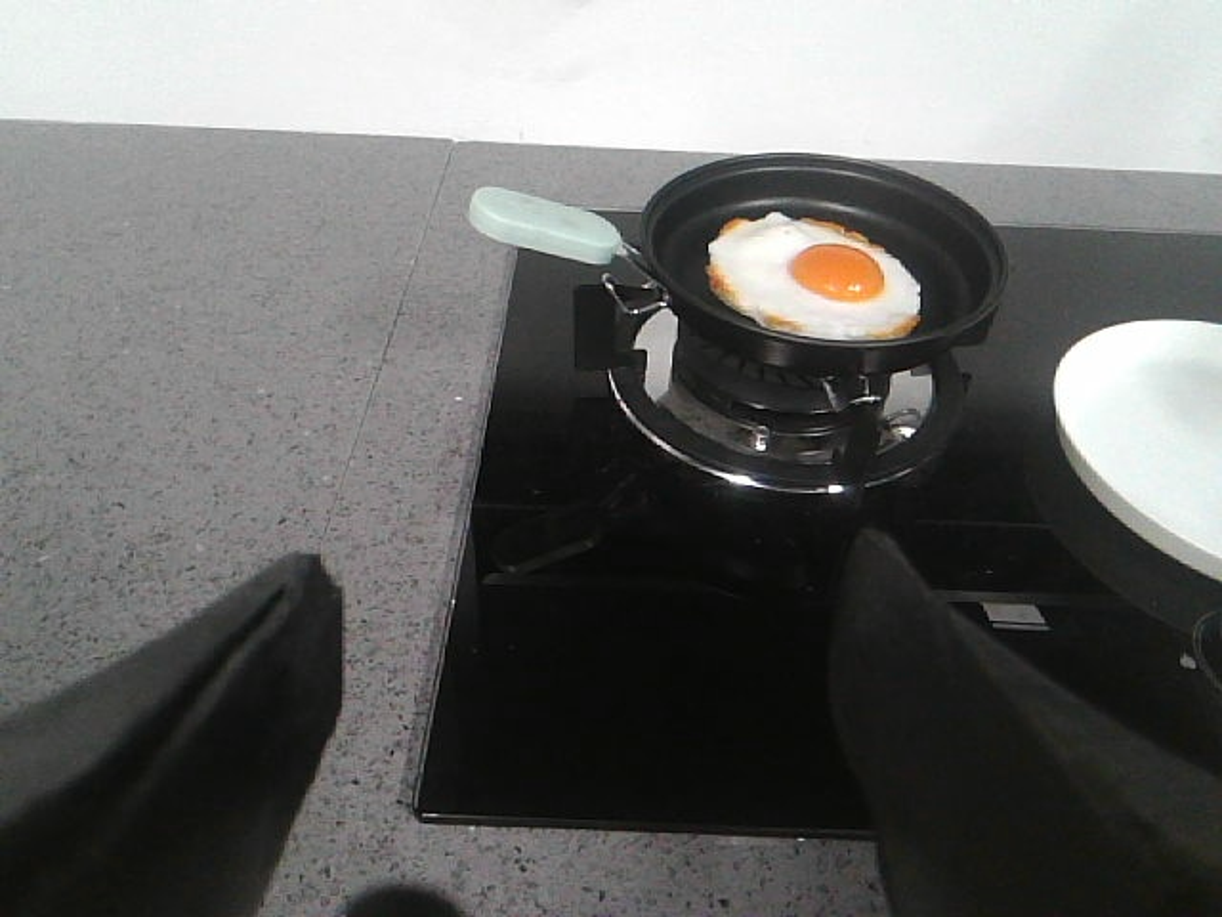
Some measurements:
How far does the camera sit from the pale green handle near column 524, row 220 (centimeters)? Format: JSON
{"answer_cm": 37.9}
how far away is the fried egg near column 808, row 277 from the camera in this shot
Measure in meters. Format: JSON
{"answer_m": 0.420}
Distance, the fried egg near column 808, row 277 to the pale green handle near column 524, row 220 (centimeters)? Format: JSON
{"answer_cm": 13.2}
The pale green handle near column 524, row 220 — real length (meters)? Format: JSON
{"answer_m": 0.064}
